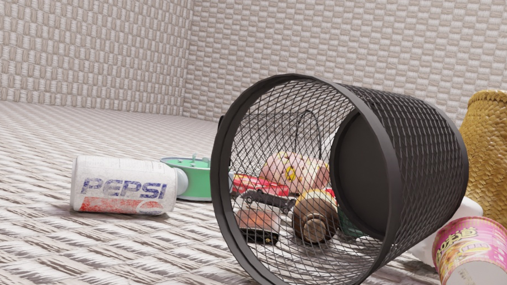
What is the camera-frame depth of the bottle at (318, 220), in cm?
73.8
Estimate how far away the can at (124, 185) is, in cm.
72.7
